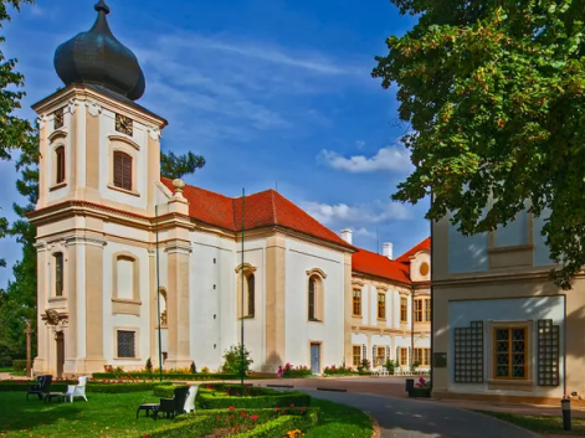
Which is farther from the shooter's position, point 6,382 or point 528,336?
point 6,382

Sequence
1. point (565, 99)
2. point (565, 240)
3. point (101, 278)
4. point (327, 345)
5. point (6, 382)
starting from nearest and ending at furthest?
point (565, 99), point (565, 240), point (6, 382), point (101, 278), point (327, 345)

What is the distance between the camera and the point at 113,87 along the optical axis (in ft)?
117

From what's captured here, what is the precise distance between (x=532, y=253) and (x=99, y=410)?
43.5 ft

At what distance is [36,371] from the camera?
1292 inches

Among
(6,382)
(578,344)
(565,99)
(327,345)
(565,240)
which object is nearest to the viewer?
(565,99)

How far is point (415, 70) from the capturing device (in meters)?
10.7

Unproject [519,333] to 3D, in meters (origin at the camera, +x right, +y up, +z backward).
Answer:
(6.92, -3.48, -19.48)

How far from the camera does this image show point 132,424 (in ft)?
44.5

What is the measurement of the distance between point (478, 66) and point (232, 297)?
1228 inches

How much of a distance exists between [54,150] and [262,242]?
13.3 meters

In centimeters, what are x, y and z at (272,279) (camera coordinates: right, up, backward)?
(-120, -365, -3782)

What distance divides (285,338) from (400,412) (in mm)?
21503

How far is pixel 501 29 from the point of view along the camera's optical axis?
9.96 m

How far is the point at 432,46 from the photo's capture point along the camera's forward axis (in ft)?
33.5

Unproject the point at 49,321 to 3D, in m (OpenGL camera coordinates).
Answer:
(-12.69, -5.37, -32.59)

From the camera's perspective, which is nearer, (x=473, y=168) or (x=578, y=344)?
(x=473, y=168)

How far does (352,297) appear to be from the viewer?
45.6 metres

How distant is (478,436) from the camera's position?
40.6 ft

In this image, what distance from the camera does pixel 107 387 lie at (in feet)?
75.0

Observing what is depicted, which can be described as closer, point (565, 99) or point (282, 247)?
point (565, 99)

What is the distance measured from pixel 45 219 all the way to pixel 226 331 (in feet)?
41.1

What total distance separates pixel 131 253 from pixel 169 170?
1656 cm
